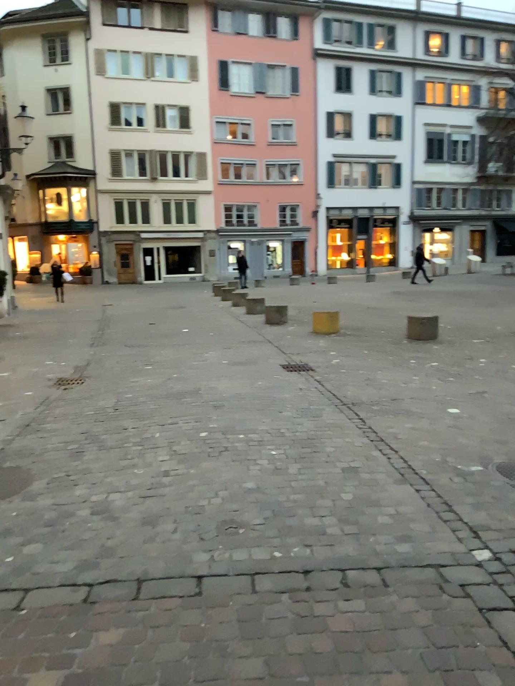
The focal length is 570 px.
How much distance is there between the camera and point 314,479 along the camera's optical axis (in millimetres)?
3508

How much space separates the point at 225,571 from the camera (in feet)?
8.17

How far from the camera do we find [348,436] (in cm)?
434

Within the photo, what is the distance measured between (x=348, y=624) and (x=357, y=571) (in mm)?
380

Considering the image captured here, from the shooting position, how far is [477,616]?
7.00ft

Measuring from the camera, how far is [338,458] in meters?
3.88

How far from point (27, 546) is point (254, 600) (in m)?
1.25

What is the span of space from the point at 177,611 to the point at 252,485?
50.1 inches

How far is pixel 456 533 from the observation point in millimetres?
2785

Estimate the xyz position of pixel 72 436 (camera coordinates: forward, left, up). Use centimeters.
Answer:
(459, 149, -82)

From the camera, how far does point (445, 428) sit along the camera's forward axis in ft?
14.5

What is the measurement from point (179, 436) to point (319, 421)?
1.18 metres

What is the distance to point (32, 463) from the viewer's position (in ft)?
13.2

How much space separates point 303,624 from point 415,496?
1.36 meters

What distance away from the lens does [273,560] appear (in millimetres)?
2568

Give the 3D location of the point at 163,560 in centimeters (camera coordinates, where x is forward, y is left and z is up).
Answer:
(260, 43, -103)

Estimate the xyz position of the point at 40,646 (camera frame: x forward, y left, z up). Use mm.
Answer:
(2033, 777, -1116)

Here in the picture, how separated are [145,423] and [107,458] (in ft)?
2.66
